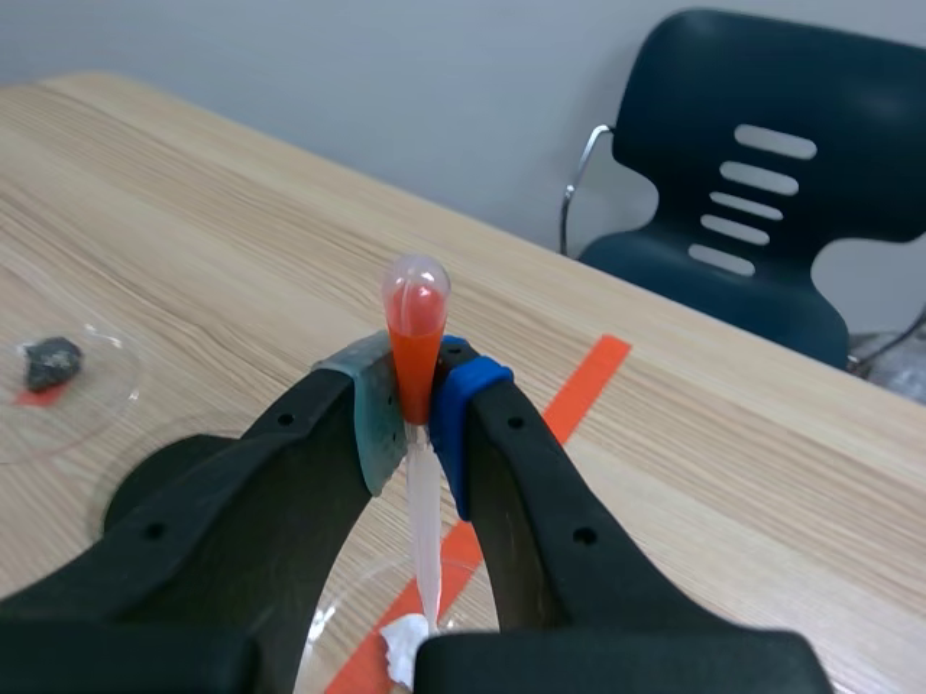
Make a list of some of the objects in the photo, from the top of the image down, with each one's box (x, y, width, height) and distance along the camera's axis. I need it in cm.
- dark blue chair: [560, 10, 366, 359]; 79.9 cm
- clear petri dish: [0, 256, 140, 208]; 34.2 cm
- orange tape strip: [326, 335, 305, 359]; 21.1 cm
- dark gray rock: [25, 337, 57, 56]; 29.2 cm
- orange tape strip: [13, 383, 56, 25]; 29.5 cm
- black round disc: [103, 434, 134, 101]; 27.2 cm
- clear petri dish: [295, 558, 203, 136]; 22.7 cm
- white crumpled paper: [381, 613, 49, 78]; 21.1 cm

